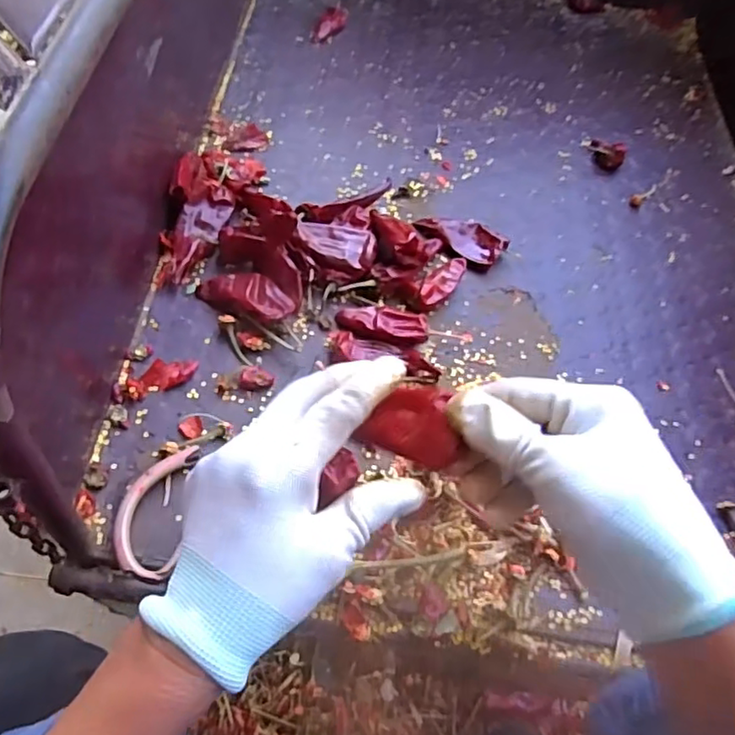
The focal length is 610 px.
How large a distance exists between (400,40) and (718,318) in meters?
0.451

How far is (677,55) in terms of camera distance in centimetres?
77.8

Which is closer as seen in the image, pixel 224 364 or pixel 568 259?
pixel 224 364

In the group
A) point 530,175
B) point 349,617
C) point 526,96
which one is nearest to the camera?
point 349,617

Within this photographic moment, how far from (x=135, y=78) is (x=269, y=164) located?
0.197 meters

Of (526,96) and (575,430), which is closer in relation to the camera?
(575,430)

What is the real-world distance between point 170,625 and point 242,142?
461 millimetres

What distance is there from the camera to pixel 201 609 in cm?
24.1

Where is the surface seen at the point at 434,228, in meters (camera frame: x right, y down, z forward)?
(0.054, -0.119, 0.544)

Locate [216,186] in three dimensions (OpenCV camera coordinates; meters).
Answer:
(-0.126, -0.148, 0.499)

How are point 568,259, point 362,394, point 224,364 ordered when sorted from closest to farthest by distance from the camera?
point 362,394, point 224,364, point 568,259

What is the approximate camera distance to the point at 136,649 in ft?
0.809

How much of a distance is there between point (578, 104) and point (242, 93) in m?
0.358

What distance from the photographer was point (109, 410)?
0.397 metres

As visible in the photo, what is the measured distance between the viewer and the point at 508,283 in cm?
53.3

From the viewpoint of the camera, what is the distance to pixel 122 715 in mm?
230

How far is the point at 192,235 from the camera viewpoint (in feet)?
1.597

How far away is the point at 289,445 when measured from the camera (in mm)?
255

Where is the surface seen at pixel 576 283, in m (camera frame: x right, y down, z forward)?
(0.173, -0.069, 0.547)

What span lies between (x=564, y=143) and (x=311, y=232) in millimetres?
315

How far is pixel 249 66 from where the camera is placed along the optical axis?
64.6 centimetres

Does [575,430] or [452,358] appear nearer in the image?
[575,430]

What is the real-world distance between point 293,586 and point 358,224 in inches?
13.55
